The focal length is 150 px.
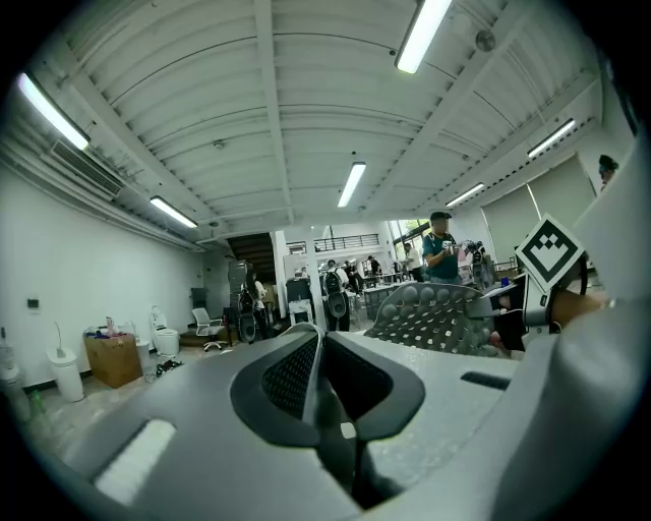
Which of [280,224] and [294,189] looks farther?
[280,224]

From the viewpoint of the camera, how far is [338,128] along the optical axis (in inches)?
60.90

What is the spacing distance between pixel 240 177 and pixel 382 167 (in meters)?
2.389

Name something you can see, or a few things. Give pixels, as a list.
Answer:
- mat [436, 317]

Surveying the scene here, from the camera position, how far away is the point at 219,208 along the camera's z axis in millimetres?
2748

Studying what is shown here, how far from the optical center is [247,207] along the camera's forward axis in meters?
2.994

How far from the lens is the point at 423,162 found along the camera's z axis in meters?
2.235

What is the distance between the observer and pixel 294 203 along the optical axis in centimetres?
320.3

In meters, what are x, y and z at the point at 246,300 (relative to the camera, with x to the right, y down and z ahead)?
(-1.352, 0.747, 2.441)

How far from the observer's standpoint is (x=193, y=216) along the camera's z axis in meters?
2.622

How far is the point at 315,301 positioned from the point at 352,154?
3081mm

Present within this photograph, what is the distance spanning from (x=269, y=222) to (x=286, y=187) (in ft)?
5.265

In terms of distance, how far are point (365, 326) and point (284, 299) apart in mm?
2145

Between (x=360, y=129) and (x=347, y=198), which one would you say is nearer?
(x=360, y=129)

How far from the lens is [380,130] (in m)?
1.598

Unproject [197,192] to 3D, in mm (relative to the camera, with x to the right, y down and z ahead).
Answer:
(-2210, -1131, 2107)

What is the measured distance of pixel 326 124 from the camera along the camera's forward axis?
147.4 cm

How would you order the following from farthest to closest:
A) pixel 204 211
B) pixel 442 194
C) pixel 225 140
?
1. pixel 442 194
2. pixel 204 211
3. pixel 225 140
